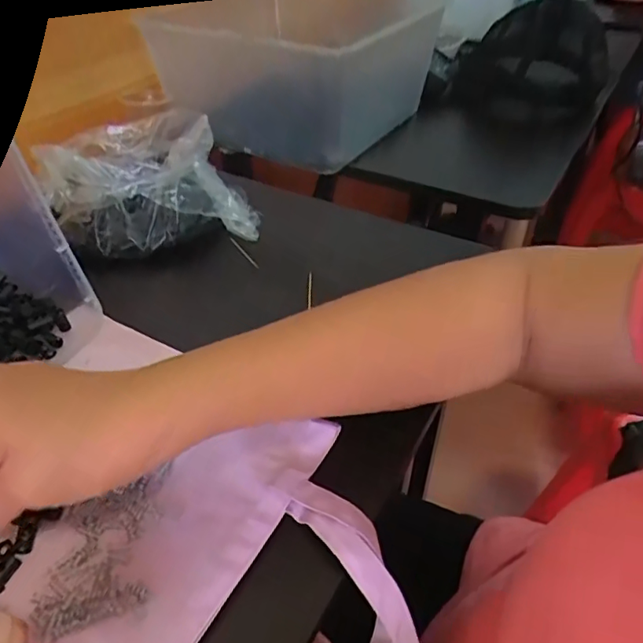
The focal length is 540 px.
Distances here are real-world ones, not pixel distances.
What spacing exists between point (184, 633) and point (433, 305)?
0.711 ft

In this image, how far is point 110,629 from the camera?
26.3cm

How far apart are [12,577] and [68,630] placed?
4.9 cm

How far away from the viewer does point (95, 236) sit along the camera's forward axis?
487mm

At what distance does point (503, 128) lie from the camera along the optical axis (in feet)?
2.476

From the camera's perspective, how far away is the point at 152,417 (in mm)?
270

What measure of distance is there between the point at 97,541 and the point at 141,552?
28 mm

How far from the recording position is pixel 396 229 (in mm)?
542

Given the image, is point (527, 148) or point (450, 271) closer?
point (450, 271)

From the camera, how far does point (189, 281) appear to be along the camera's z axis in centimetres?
51.3

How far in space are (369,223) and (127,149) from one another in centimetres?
25.4

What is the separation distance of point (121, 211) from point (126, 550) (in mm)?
306

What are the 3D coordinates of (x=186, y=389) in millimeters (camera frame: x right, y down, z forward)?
(-71, 36, 284)

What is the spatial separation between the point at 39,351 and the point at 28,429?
0.593ft

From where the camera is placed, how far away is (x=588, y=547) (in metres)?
0.216

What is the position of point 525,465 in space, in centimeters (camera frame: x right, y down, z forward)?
(42.0, 29.7, 110.8)

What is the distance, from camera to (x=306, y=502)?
0.306 meters

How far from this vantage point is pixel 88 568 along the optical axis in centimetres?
28.6

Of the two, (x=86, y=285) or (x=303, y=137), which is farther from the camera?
(x=303, y=137)

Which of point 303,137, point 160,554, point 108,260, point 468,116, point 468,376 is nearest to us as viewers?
point 160,554

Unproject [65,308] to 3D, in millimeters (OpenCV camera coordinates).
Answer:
(-201, -10, 422)

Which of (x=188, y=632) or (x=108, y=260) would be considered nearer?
(x=188, y=632)

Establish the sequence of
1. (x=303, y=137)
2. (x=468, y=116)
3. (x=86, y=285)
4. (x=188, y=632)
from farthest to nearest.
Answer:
(x=468, y=116) → (x=303, y=137) → (x=86, y=285) → (x=188, y=632)
